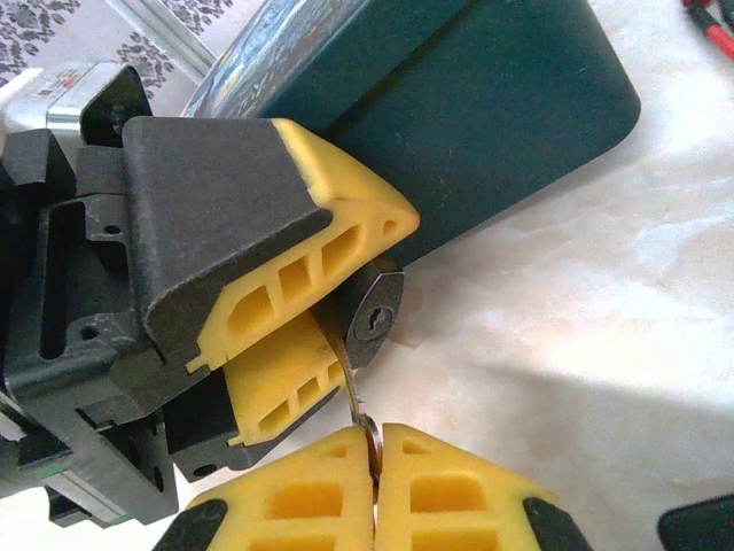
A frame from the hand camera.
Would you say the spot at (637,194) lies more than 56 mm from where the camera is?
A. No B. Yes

B

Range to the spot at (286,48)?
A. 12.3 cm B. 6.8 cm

A

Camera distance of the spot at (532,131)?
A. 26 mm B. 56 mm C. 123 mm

C

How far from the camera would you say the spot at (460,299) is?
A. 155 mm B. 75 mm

A

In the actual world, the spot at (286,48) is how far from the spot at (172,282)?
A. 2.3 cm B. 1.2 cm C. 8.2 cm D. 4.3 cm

C

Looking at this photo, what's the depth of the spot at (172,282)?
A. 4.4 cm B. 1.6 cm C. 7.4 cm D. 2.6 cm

C

